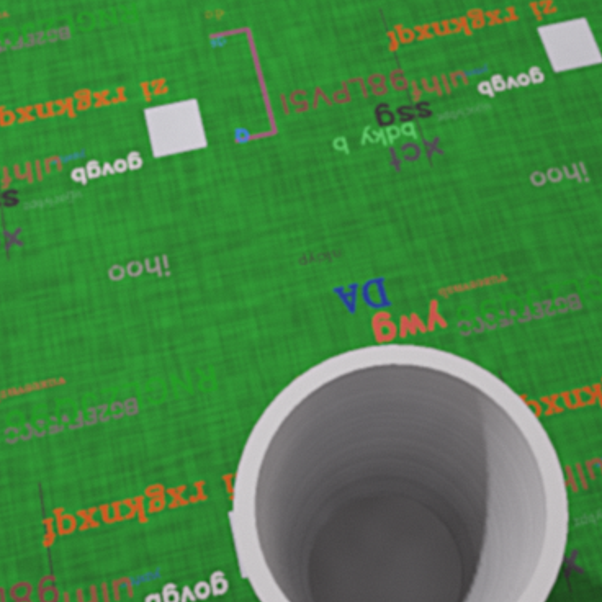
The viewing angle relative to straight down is 23 deg.
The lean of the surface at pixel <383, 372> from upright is 4 deg.
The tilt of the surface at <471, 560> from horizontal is 81 deg.
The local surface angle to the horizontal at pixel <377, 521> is 0 deg.
